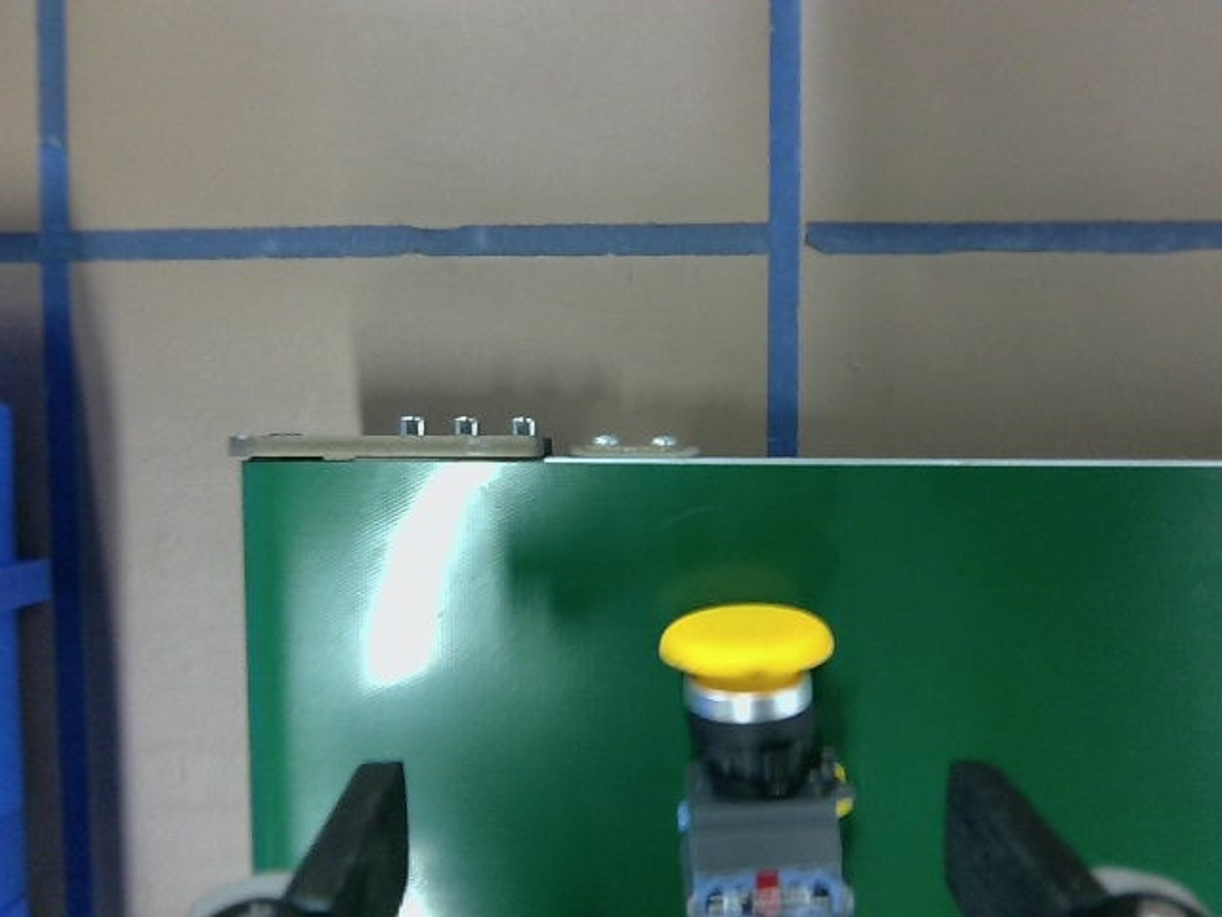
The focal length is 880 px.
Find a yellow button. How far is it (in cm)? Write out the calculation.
Location: (736, 648)
Opposite edges: (659, 647), (833, 647)
Size in pixels = 833 − 659 = 174 px
Physical size ≈ 4.5 cm
Depth = focal length × physical size ÷ size in pixels = 880 × 4.5 ÷ 174 = 22.8 cm
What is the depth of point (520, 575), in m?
0.233
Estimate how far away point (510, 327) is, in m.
0.299
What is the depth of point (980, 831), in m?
0.130
